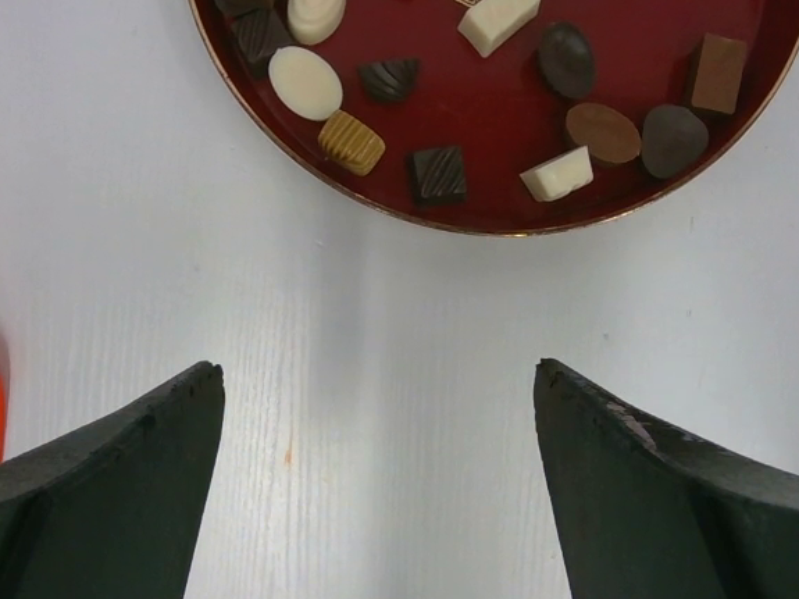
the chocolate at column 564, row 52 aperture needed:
25 mm
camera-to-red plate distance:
297 mm
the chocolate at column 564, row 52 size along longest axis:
37 mm
